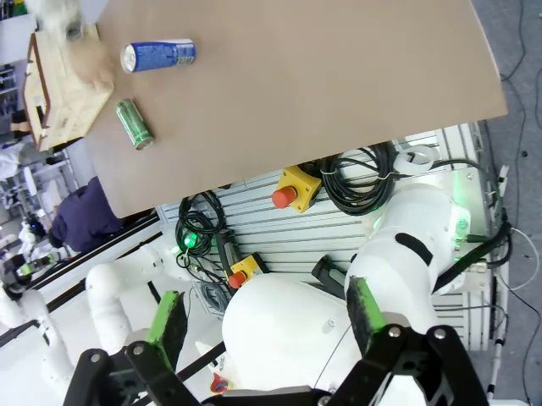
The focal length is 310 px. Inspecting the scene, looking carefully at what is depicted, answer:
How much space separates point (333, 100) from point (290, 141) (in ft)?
0.33

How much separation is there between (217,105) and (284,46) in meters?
0.18

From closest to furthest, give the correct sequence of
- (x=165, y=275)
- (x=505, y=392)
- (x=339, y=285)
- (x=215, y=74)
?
(x=215, y=74) < (x=339, y=285) < (x=165, y=275) < (x=505, y=392)

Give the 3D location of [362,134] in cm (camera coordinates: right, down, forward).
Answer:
(12.3, -10.2, 39.8)

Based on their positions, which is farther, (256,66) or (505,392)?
(505,392)

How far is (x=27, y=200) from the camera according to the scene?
4.12 m

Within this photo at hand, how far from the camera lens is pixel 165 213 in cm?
105.6

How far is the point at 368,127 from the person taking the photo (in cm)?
38.8

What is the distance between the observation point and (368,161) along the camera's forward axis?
52.3cm

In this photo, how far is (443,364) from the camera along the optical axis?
8.2cm

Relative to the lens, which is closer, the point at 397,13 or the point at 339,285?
the point at 397,13

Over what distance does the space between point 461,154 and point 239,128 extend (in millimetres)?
379

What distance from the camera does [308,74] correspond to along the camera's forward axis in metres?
0.41

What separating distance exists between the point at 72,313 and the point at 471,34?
1.83 metres

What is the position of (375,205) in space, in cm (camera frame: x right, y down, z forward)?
(18.8, -0.6, 53.6)

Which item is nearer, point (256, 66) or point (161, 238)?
point (256, 66)

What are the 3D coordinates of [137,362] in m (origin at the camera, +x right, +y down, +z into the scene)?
(-0.044, 0.050, 0.085)

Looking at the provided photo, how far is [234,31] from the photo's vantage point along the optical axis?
17.63 inches

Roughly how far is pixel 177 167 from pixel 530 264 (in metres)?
1.48

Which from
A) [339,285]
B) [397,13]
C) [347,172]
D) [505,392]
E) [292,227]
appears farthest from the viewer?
[505,392]

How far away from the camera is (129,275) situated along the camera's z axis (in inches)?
33.85

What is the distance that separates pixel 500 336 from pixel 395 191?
1.418ft

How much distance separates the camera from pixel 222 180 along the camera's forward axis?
0.61 meters
